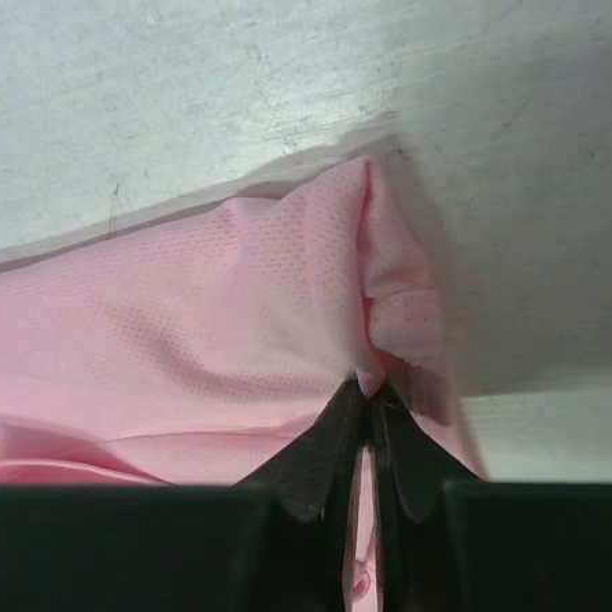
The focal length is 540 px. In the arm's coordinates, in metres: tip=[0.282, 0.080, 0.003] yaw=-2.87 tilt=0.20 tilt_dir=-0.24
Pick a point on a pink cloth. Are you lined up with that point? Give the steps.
Pink cloth: at (168, 353)
Spot straight below the gripper: (366, 395)
Gap right in the picture ~ -0.051 m
Gap up in the picture ~ 0.014 m
Picture right, in the arm's axes = (cos(yaw), sin(yaw)) = (cos(-2.87), sin(-2.87)) = (-0.963, -0.268)
Picture up, in the arm's axes = (-sin(yaw), cos(yaw)) = (0.268, -0.963)
Move = gap right * picture right + gap up * picture up = -0.051 * (-0.963, -0.268) + 0.014 * (0.268, -0.963) = (0.053, 0.000) m
Goal = tip + move = (0.282, 0.080) + (0.053, 0.000) = (0.335, 0.080) m
Distance to move = sqrt(0.053**2 + 0.000**2) = 0.053 m
Lined up (within 0.02 m)? 0.053 >= 0.02, so no
